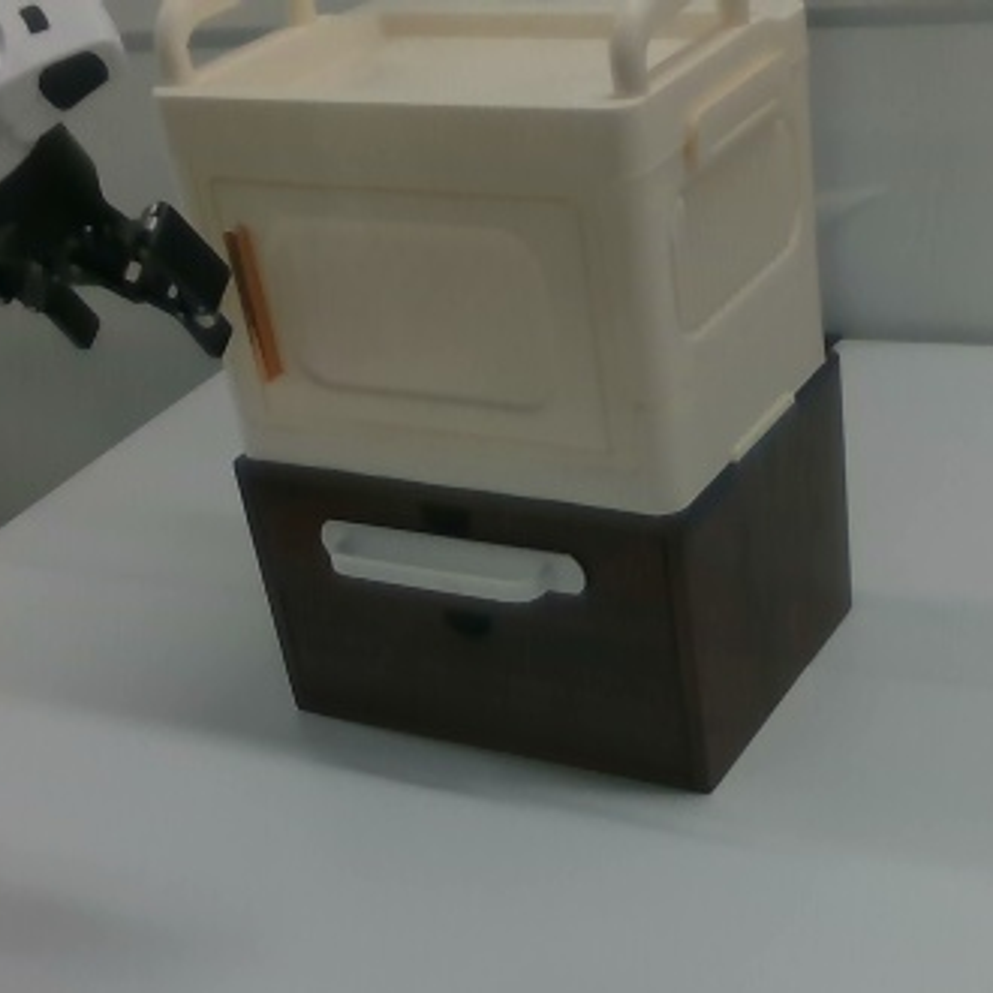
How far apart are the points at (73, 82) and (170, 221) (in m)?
0.089
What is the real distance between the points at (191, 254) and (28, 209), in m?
0.086
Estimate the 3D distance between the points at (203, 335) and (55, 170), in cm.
12.9
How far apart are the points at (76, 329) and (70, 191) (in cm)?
14.4
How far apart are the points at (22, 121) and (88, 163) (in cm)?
6.8
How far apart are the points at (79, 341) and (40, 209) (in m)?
0.153
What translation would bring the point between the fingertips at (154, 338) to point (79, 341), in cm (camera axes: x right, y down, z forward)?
-4.5, 0.0, 0.8
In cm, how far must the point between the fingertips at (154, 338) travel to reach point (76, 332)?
4.6
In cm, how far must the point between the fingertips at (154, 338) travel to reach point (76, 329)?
4.6
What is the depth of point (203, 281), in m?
0.969
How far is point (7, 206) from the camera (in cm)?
89.3
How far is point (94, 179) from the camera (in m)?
0.930
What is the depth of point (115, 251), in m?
0.945
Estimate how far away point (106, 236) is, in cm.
93.9
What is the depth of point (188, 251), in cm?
94.9
